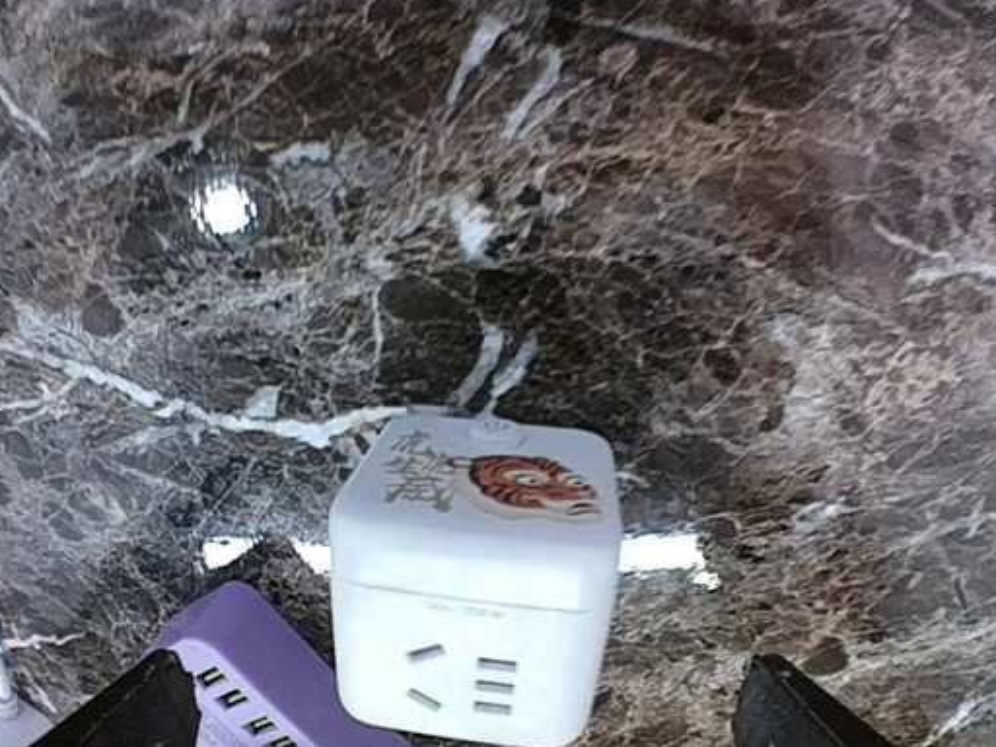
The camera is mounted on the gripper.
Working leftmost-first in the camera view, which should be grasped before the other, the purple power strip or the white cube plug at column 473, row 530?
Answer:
the purple power strip
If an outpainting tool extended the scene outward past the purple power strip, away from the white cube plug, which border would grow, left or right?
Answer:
left
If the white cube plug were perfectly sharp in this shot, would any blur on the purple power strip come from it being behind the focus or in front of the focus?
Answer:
behind the focus
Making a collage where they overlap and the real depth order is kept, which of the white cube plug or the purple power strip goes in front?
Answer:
the white cube plug
